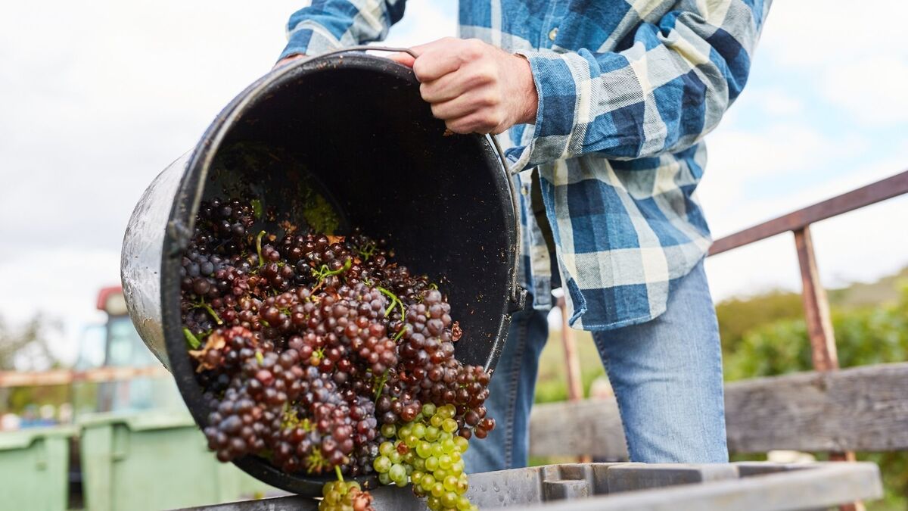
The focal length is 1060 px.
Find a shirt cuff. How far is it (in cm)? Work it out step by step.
Pixel: (549, 108)
Opposite edges: (542, 163), (558, 53)
Apparent size = √((558 − 542)² + (163 − 53)²) = 111 px
Actual size ≈ 10.3 cm
Distance = focal length × actual size ÷ apparent size = 1060 × 10.3 ÷ 111 = 98.4 cm
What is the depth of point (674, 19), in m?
1.07
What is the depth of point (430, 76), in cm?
92.7
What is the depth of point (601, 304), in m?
1.11
